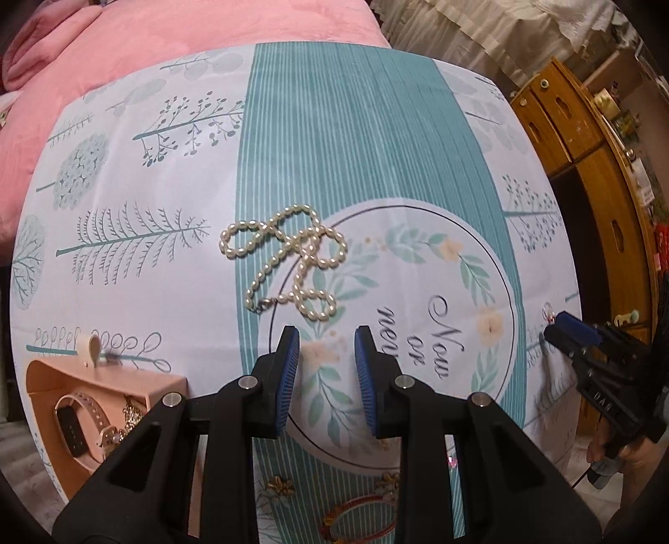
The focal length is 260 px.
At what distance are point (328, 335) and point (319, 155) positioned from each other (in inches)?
5.09

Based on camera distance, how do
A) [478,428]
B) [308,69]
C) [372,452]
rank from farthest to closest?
[308,69] → [372,452] → [478,428]

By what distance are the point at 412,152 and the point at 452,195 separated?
1.97 inches

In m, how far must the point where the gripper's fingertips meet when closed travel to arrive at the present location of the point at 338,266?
0.047

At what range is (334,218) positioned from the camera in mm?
172

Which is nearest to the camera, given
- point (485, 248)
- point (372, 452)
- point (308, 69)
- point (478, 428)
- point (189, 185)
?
point (478, 428)

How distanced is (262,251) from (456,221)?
150mm

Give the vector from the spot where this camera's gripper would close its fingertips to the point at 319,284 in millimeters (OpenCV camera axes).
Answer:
(-5, -21, 29)

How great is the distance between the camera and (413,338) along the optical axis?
16.1 centimetres

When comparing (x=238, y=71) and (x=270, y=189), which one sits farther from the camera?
(x=238, y=71)

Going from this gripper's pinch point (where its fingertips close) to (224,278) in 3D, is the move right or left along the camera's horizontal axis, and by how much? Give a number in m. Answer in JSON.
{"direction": "left", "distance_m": 0.065}

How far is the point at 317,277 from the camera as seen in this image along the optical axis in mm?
161

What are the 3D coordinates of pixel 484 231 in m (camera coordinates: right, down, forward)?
(0.134, -0.027, 0.191)

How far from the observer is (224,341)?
14.3 cm

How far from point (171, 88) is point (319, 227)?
0.221m

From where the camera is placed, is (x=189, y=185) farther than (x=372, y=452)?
Yes

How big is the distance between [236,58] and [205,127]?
0.113 meters

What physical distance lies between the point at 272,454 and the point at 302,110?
0.261m

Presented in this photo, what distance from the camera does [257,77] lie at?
0.197m

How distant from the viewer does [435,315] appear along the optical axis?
167 mm

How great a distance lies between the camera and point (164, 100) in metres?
0.177

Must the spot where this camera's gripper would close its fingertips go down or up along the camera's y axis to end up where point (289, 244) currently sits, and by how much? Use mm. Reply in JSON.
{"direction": "up", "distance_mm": 46}

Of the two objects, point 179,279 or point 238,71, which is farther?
point 238,71

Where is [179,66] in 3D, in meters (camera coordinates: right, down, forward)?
(-0.171, -0.225, 0.191)

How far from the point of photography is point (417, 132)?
205mm

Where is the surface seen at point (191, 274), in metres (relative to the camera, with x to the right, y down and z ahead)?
(-0.088, 0.007, 0.149)

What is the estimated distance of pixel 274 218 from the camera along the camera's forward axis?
0.524 ft
